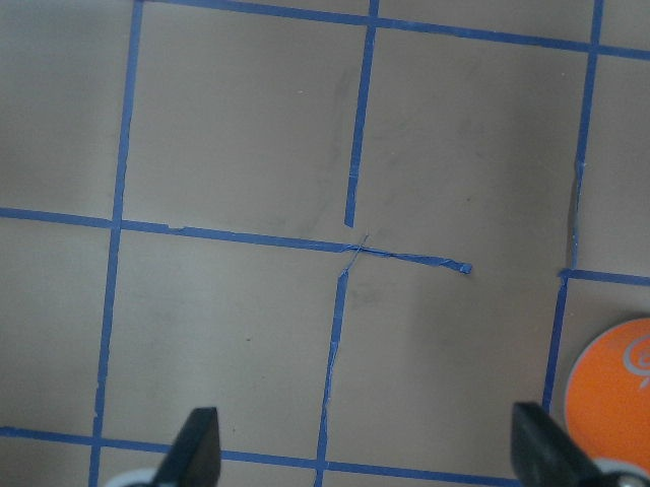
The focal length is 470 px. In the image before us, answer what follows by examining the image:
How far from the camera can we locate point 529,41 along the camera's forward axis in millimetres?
491

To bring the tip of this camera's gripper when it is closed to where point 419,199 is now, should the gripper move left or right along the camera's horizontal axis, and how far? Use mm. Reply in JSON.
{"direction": "right", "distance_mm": 87}

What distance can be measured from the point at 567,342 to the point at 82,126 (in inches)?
22.15

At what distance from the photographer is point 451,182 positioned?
1.633ft

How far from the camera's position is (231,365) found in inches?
19.90

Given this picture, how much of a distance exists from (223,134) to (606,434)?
0.47 m

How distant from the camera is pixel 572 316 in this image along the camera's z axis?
506mm

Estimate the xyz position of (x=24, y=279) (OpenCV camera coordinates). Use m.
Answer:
(-0.320, 0.036, 0.499)

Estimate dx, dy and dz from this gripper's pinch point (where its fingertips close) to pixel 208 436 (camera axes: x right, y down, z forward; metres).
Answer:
(-0.045, -0.003, -0.027)

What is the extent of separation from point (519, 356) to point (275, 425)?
27.3cm

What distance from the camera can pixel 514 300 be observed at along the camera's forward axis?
0.51 m

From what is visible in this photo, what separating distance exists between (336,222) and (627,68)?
346mm

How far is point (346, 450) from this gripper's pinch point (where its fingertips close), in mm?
388

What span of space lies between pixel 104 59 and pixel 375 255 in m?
0.35

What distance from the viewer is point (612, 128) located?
1.629 ft

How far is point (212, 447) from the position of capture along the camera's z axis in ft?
0.45

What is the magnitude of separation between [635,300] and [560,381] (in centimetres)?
11.9

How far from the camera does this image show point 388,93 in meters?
0.49

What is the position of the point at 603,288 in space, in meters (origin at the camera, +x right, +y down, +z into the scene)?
(0.298, 0.047, 0.505)

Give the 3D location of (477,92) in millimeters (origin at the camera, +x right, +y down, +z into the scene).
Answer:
(159, -160, 493)

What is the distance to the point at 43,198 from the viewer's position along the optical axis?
495 millimetres

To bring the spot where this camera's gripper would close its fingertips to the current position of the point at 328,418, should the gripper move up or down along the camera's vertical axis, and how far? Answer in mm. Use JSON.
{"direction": "down", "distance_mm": 130}
